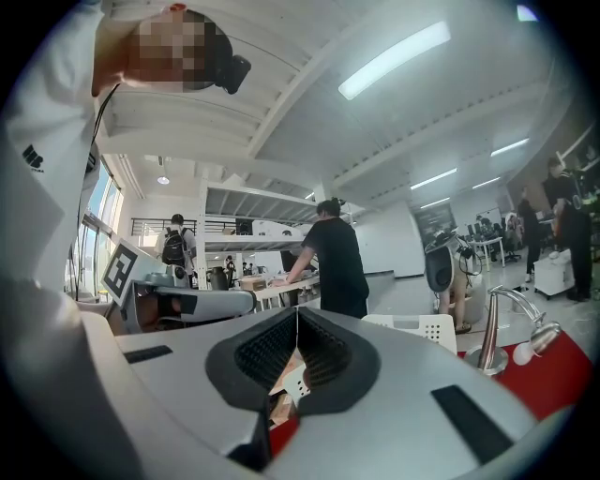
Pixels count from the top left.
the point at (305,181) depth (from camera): 8.6 feet
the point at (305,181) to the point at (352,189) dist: 5.7 feet
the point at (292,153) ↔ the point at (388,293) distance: 13.5 feet
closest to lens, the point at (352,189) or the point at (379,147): the point at (379,147)
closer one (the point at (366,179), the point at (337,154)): the point at (337,154)
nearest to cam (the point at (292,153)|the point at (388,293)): the point at (292,153)
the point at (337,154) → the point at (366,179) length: 4.3 feet
